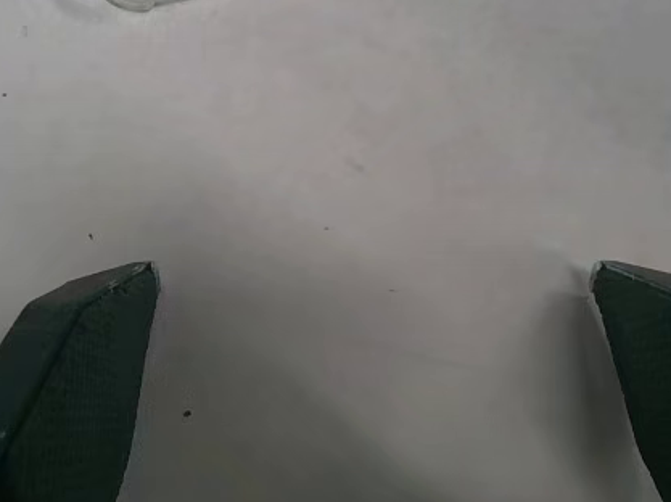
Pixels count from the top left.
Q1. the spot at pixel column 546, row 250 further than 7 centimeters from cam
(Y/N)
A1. Y

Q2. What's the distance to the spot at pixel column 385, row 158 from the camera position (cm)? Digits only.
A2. 11.5

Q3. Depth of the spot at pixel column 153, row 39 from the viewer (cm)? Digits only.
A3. 12.5

